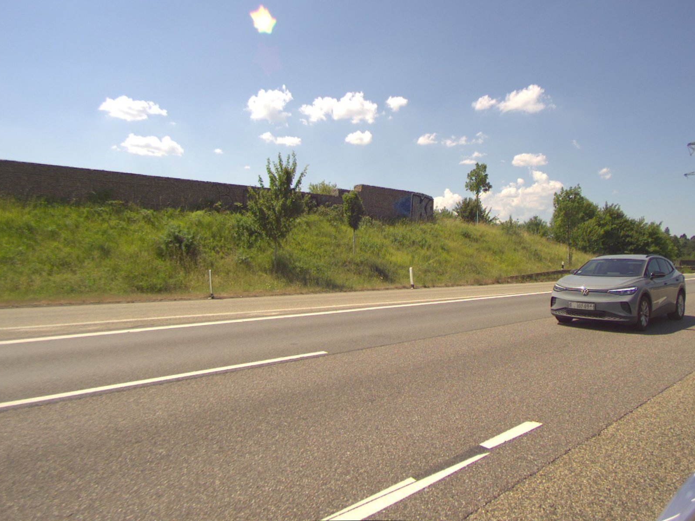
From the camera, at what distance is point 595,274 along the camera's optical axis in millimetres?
9711

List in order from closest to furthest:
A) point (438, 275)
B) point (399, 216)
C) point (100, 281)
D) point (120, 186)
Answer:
point (100, 281), point (120, 186), point (438, 275), point (399, 216)

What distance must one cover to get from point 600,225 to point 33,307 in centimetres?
5566

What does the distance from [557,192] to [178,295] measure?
3310 cm

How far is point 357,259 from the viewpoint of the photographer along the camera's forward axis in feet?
81.4

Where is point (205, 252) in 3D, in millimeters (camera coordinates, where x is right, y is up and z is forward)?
(-7112, 419, 21981)

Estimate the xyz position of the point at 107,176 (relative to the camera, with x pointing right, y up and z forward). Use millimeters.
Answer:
(-12528, 4220, 22931)

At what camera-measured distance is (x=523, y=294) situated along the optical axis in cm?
1737

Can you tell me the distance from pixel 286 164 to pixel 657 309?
1649 centimetres

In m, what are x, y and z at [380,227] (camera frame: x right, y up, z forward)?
(2.36, 2.28, 30.65)

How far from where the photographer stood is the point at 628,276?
29.7 feet

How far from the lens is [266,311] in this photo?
38.6ft

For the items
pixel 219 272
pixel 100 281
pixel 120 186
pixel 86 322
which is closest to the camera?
pixel 86 322

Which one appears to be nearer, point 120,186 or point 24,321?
point 24,321

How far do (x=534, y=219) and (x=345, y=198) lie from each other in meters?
37.1

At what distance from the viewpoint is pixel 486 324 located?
929 centimetres

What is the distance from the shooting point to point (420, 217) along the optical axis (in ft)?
115

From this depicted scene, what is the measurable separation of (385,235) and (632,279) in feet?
69.8

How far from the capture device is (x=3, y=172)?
67.8ft

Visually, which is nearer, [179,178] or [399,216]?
[179,178]

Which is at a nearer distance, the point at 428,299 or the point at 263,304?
the point at 263,304

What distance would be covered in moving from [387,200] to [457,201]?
17430mm

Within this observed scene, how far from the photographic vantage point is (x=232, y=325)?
9.30 meters
